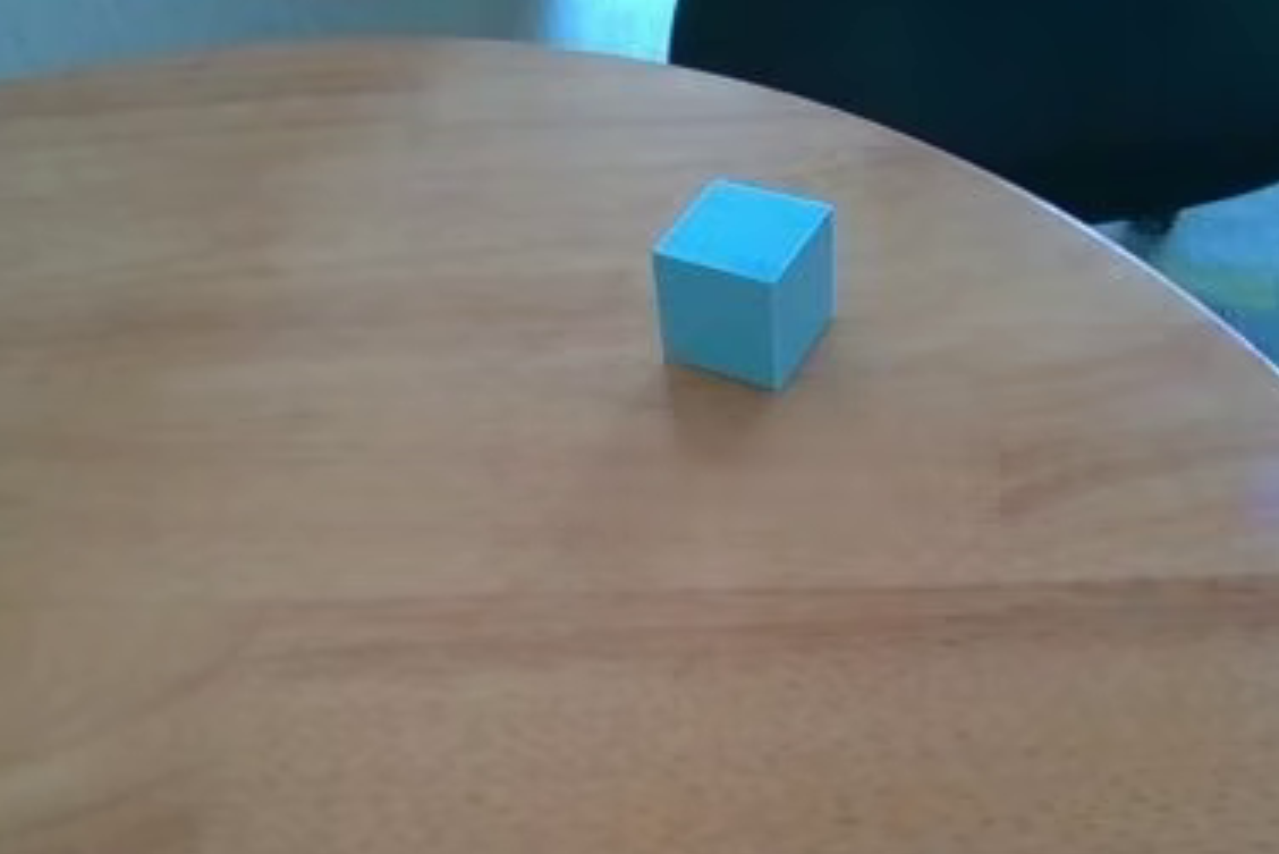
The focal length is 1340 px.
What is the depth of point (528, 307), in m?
0.329
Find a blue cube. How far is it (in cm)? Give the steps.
Location: (746, 260)
Endpoints: (722, 371), (764, 189)
Apparent size = √((764 − 722)² + (371 − 189)²) = 187 px
True size ≈ 4.1 cm
Depth = focal length × true size ÷ apparent size = 1340 × 4.1 ÷ 187 = 29.4 cm
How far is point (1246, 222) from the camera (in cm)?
151.6
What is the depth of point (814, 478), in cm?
28.4
